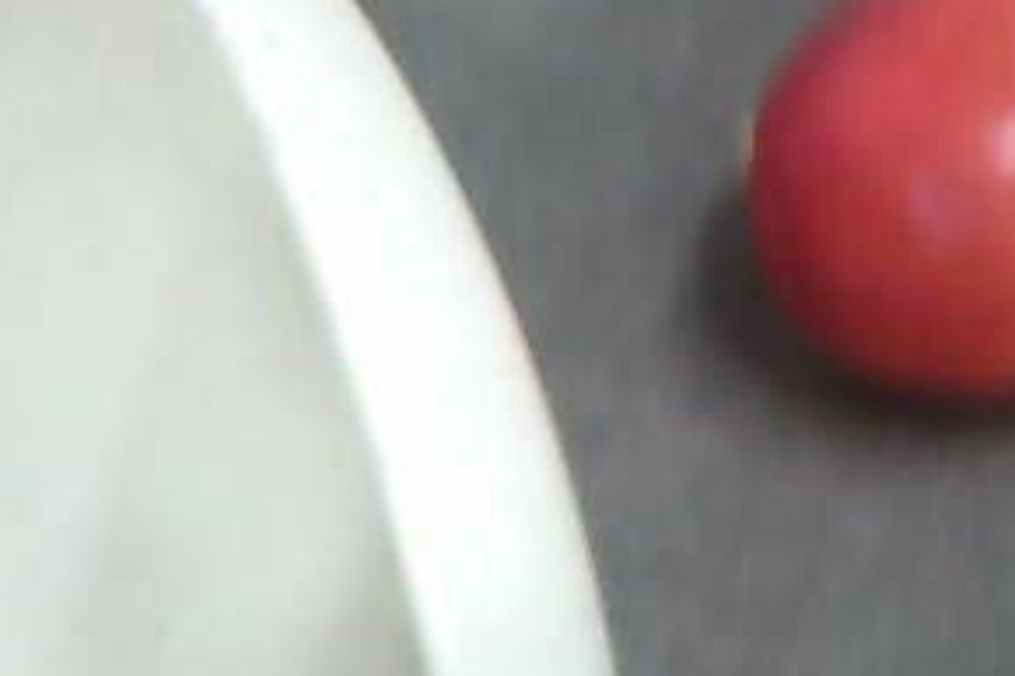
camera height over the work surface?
Roughly 27.9 cm.
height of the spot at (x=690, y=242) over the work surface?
Roughly 0.0 cm.
